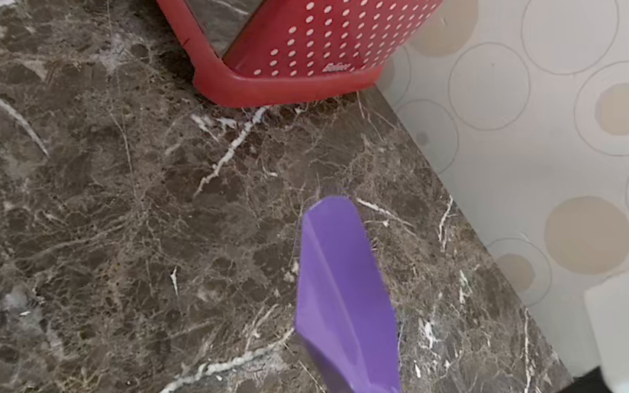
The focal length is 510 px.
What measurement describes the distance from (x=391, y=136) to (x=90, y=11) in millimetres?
348

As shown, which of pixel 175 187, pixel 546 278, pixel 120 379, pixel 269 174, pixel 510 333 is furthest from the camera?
pixel 546 278

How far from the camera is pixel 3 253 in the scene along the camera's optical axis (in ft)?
0.933

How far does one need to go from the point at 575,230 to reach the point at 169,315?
21.77 inches

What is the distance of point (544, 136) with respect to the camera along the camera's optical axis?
2.117 feet

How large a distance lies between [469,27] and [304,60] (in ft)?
0.985

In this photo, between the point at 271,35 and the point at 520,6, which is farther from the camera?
the point at 520,6

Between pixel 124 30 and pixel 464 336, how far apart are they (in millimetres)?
416

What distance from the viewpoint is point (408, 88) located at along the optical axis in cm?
71.8

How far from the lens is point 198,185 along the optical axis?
15.49 inches

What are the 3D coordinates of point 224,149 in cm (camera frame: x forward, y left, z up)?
(42.9, 7.2, 3.4)

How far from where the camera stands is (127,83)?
1.305ft

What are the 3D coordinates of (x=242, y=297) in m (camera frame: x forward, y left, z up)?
(0.369, 0.051, -0.069)

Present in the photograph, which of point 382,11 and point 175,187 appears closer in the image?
point 175,187

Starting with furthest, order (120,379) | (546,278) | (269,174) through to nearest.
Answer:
1. (546,278)
2. (269,174)
3. (120,379)

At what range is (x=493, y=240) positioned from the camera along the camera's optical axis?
723 millimetres

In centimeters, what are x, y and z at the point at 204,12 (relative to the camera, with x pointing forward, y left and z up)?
(42.0, 8.6, 13.4)

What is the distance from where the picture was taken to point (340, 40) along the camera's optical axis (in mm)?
457

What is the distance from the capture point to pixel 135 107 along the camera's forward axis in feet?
1.280

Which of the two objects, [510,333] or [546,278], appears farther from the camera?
[546,278]

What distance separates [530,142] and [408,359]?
34.9cm

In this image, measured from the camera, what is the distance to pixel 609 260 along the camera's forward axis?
651 mm

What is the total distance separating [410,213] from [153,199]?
0.303 m
